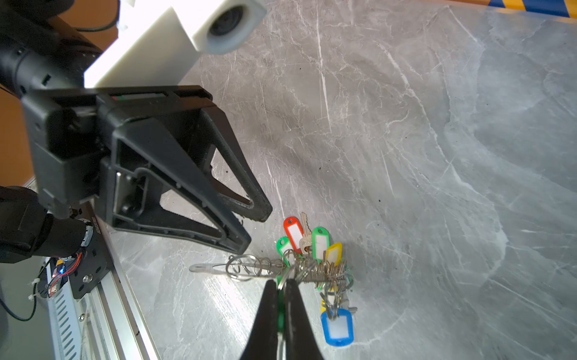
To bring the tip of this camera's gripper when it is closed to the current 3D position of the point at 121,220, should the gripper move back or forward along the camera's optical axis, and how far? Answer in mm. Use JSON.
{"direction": "forward", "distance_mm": 22}

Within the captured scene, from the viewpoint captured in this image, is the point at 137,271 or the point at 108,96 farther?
the point at 137,271

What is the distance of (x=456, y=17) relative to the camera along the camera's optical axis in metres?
0.352

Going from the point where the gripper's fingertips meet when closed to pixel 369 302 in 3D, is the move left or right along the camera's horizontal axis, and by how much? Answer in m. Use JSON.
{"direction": "right", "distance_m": 0.098}

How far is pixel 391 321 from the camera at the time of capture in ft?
0.698

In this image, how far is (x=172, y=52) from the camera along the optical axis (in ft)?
0.342

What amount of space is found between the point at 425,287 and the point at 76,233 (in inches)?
20.82

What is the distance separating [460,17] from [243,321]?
563mm

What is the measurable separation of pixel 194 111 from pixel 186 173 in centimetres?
4.7

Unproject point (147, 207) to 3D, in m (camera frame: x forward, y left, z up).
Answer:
(0.121, 0.080, -0.019)

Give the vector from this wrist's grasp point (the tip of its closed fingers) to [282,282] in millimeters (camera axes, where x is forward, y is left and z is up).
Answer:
(129, -2, -62)

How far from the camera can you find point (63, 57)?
0.120 meters

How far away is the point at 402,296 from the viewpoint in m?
0.218

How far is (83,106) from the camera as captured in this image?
0.093 m

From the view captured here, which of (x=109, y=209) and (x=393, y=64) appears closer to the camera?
(x=109, y=209)

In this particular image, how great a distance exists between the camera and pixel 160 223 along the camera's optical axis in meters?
0.119

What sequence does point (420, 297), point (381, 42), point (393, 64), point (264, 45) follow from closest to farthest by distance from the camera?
point (420, 297) < point (393, 64) < point (381, 42) < point (264, 45)

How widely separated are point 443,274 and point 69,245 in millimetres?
547

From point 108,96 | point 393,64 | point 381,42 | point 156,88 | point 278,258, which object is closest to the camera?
point 108,96

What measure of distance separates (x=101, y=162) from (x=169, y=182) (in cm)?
3.2

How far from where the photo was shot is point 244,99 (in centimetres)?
41.6

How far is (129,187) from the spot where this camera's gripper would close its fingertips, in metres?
0.092

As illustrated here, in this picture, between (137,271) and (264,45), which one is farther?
(264,45)

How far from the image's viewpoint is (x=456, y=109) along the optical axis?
0.285m

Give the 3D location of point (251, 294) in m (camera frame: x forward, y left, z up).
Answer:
(0.261, 0.038, -0.146)

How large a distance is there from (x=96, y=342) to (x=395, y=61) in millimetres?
622

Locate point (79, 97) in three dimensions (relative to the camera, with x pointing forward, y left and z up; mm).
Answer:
(90, 90, 32)
